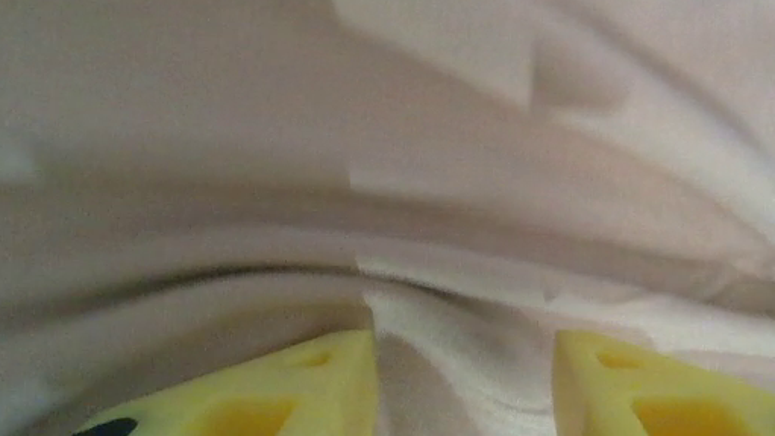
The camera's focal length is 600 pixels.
Sideways and up-down adjustment to point the claw at the cloth at pixel column 469, row 66?
0.1 cm right, 3.9 cm up
If the hand keeps moving straight where it points, how far until the fingertips are level with the cloth at pixel column 469, row 66?
2.9 cm
